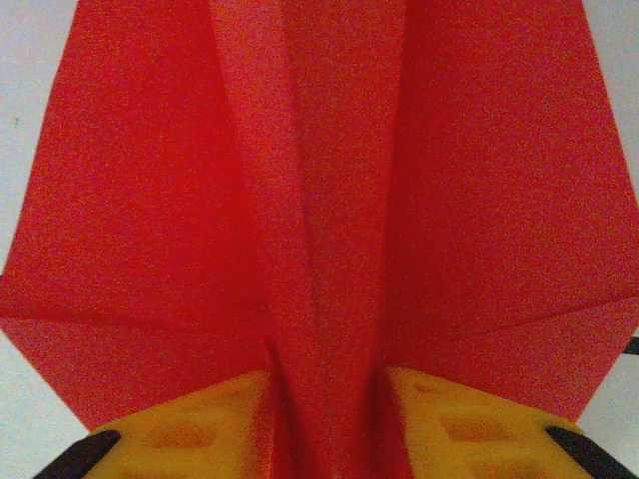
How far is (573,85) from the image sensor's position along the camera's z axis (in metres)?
0.09

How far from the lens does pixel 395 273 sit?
93 mm

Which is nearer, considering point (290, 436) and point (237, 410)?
point (237, 410)

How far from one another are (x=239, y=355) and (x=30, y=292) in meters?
0.06

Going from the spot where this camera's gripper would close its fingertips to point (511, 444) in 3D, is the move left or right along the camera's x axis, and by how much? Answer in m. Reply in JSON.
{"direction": "right", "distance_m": 0.027}

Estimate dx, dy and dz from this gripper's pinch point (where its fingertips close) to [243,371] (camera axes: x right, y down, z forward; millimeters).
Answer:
(-21, -3, 5)

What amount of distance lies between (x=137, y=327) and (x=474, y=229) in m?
0.09

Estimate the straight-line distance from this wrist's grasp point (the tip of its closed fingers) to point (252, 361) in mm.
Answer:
20

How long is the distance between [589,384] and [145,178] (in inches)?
4.73

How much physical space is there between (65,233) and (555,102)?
12.5 cm

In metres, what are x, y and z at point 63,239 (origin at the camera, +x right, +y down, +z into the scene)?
(-0.066, -0.001, 0.101)

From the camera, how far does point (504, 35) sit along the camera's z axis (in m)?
0.09

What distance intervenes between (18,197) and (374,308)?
9.8 centimetres

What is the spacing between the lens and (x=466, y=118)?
0.09 metres

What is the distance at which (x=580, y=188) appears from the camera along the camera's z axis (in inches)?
3.63

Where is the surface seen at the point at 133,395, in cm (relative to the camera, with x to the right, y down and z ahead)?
(-4.7, 3.9, 10.0)

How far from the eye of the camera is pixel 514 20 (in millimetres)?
91

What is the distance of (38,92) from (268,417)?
3.97 inches

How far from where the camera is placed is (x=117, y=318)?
101 millimetres

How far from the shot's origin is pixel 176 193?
0.10 meters

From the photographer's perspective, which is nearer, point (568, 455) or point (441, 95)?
point (568, 455)

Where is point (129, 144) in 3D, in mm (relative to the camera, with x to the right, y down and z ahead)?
(-48, -25, 100)

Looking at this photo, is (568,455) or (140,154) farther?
(140,154)

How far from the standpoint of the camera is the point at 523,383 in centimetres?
9.3
